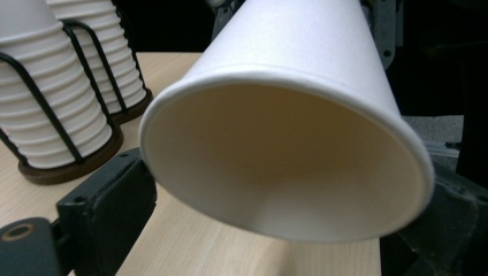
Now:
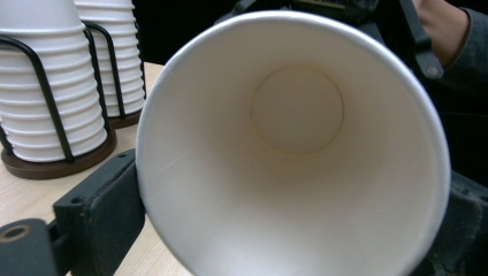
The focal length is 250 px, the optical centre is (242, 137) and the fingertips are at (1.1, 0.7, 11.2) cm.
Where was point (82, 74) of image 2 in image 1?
[72, 74]
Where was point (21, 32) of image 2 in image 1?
out of view
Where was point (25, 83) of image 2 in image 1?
[17, 93]
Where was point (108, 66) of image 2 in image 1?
[98, 62]
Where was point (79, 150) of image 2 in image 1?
[87, 150]
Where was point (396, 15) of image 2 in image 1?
out of view
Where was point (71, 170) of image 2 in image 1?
[84, 171]
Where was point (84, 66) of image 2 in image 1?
[72, 65]
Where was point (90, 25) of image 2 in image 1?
[69, 23]
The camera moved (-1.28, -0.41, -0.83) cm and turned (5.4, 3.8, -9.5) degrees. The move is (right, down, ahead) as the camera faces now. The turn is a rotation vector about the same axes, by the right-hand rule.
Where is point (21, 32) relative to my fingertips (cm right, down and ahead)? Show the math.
Same point in image 1: out of view, so can't triangulate
Estimated depth ~ 18.9 cm
Right of the camera ~ -16.9 cm
Down from the camera ~ -8.0 cm
Offset = (right, down, depth) - fingertips = (-16.9, -8.0, 18.9) - (1.1, 0.7, 11.2) = (-18.0, -8.7, 7.7) cm
Between the fingers? no
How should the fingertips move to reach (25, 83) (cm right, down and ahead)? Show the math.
Same point in image 1: (17, 93)
Lens distortion: small
Corrected for the turn = (17, 93) rotated by (-5.4, -3.8, 9.5) degrees = (-1, 76)
Parallax in x = -1 - 25 = -26 px
Pixels from centre = -1 - 242 = -243 px
Depth = (focal length * move right - pixels from centre * move ahead) / parallax = (250 * (-1.28) - (-243) * (-0.83)) / (-26) = (-320 - 201.69) / (-26) = -521.69 / (-26) = 20.1 cm
Right of the camera ~ -17.6 cm
Down from the camera ~ -4.4 cm
Offset = (right, down, depth) - fingertips = (-17.6, -4.4, 20.1) - (1.1, 0.7, 11.2) = (-18.7, -5.1, 8.9) cm
Between the fingers? no
